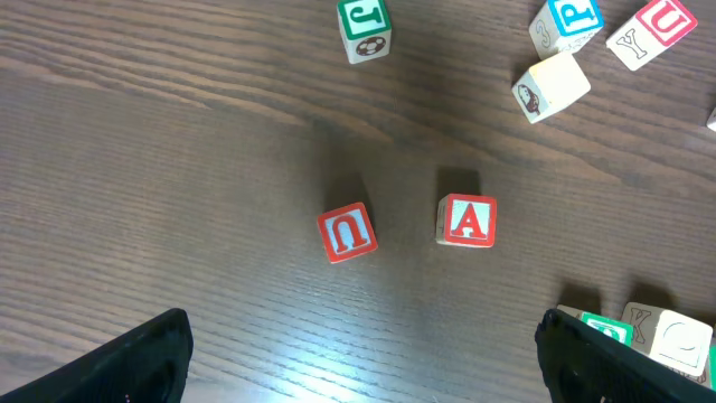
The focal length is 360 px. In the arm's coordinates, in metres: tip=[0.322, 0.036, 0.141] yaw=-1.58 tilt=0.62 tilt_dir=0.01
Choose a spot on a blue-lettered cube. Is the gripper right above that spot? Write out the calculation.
Blue-lettered cube: pixel (567, 22)
Where the gripper would land: (360, 289)
Error right in the image: about 0.132 m
Error up in the image: about 0.172 m
Image right, in the arm's axes = (cos(yaw), sin(yaw)) = (cos(-1.58), sin(-1.58)) = (-0.009, -1.000)
Image up, in the arm's axes = (-sin(yaw), cos(yaw)) = (1.000, -0.009)
Move = error right * image right + error up * image up = 0.132 * (-0.009, -1.000) + 0.172 * (1.000, -0.009) = (0.171, -0.134) m
New position = tip + move = (0.322, 0.036) + (0.171, -0.134) = (0.493, -0.098) m
Distance to move = sqrt(0.171^2 + (-0.134)^2) = 0.217 m
Lined up (within 0.02 m)? 0.217 >= 0.02, so no
